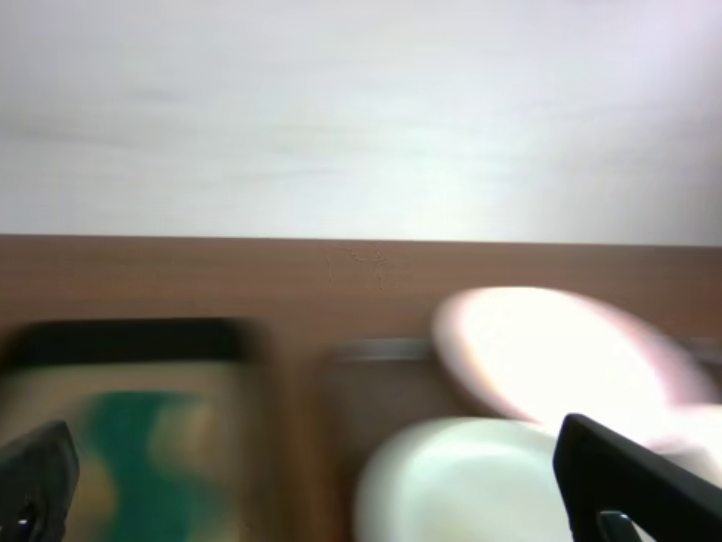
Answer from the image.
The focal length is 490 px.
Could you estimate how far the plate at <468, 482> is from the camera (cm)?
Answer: Looks like 32.6 centimetres.
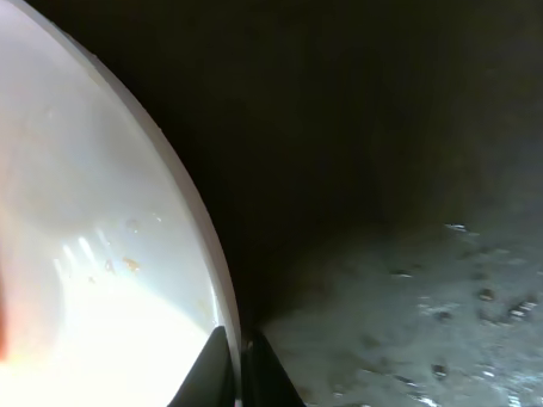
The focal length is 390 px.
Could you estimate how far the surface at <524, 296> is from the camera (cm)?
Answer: Looks like 8.6 centimetres.
